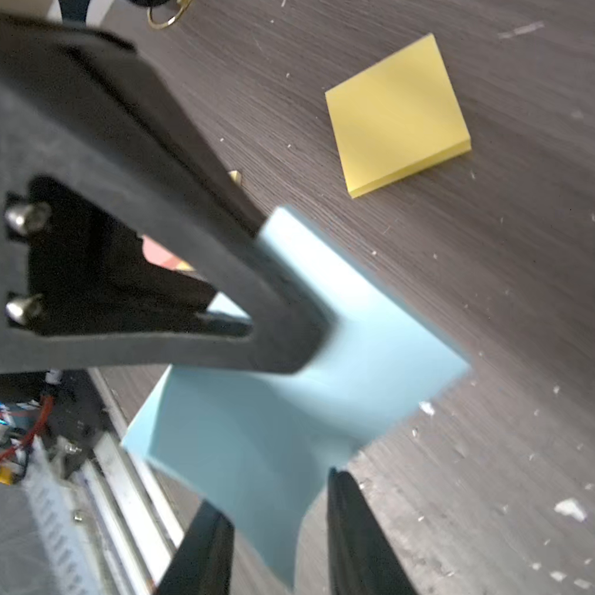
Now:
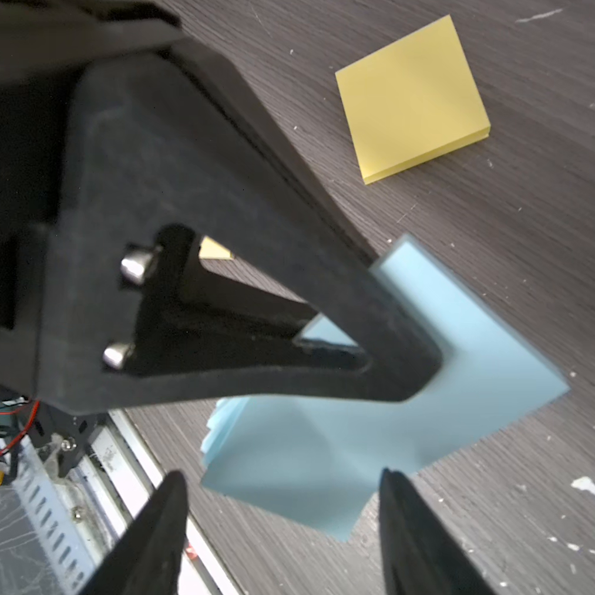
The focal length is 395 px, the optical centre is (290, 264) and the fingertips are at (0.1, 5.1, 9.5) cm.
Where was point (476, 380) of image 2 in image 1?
[368, 353]
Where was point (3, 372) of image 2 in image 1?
out of view
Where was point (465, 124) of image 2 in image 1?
[446, 137]
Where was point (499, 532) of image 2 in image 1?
[479, 556]
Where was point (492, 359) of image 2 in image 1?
[381, 330]
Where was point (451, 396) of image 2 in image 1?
[349, 372]
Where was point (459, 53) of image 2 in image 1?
[441, 69]
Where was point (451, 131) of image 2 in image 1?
[433, 144]
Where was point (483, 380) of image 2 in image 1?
[375, 353]
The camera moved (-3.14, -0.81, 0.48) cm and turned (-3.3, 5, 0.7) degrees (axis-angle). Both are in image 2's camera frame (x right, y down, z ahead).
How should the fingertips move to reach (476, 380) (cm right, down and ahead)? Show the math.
Same point in image 1: (368, 353)
Lens distortion: small
Without the rotation = (368, 353) rotated by (3.3, -5, -0.7) degrees = (333, 328)
Parallax in x = 333 − 476 = -143 px
Pixels from centre = 333 − 290 = 43 px
Depth = (focal length × move right − pixels from centre × move ahead) ÷ parallax = (395 × (-3.14) − 43 × 0.48) ÷ (-143) = (-1240.3 − 20.64) ÷ (-143) = -1260.94 ÷ (-143) = 8.8 cm
Right of the camera ≈ 4.2 cm
Down from the camera ≈ 2.4 cm
From the fingertips = (right, down, depth) − fingertips = (4.2, 2.4, 8.8) − (0.1, 5.1, 9.5) = (4.1, -2.7, -0.7) cm
Would closing now pinch that exact spot? no
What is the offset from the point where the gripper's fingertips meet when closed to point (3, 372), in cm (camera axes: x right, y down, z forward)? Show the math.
Same point in image 1: out of view, so can't triangulate
Estimated depth ≈ 8.1 cm
Right of the camera ≈ -5.8 cm
Down from the camera ≈ 2.0 cm
From the fingertips = (right, down, depth) − fingertips = (-5.8, 2.0, 8.1) − (0.1, 5.1, 9.5) = (-5.9, -3.1, -1.4) cm
Would closing now pinch that exact spot? no
